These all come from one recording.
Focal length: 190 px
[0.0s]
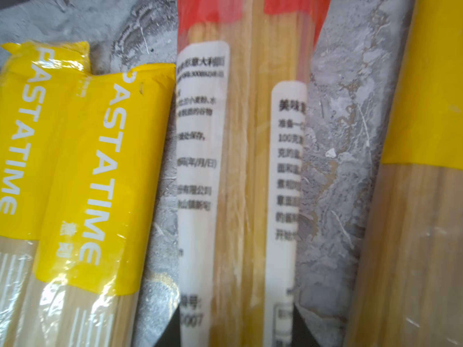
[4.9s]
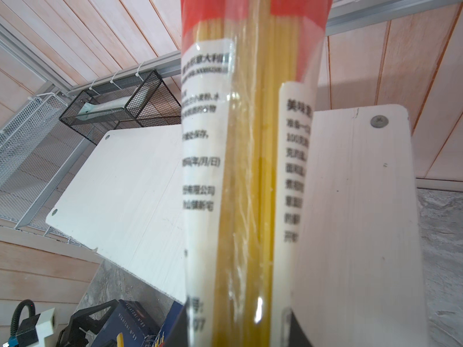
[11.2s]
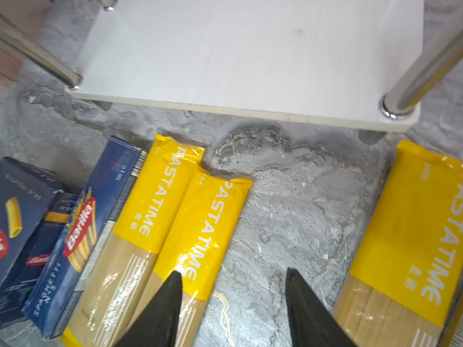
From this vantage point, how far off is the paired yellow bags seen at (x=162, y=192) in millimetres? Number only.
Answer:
280
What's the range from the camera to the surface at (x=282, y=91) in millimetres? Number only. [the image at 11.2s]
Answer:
230
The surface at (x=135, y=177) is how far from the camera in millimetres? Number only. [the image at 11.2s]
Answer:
301
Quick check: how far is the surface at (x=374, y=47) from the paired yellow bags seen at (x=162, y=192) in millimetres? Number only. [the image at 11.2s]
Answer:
313
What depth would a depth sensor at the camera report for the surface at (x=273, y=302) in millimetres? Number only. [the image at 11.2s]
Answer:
237
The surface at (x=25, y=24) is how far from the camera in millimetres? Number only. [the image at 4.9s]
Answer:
484
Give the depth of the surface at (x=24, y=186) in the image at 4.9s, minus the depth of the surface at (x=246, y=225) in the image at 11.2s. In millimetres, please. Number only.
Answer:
327
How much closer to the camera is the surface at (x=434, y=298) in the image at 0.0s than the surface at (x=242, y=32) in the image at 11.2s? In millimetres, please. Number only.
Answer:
182
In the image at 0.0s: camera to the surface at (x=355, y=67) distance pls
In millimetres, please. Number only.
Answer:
125
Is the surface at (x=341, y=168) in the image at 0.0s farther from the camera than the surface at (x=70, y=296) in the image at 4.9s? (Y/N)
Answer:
N
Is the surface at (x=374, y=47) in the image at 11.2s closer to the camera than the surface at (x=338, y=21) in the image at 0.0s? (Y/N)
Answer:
N
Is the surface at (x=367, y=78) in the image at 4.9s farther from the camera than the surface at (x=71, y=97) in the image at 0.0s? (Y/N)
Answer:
Y
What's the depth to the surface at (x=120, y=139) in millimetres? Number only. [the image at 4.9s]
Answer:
376
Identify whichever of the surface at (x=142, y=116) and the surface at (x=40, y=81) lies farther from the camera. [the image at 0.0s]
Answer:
surface at (x=40, y=81)
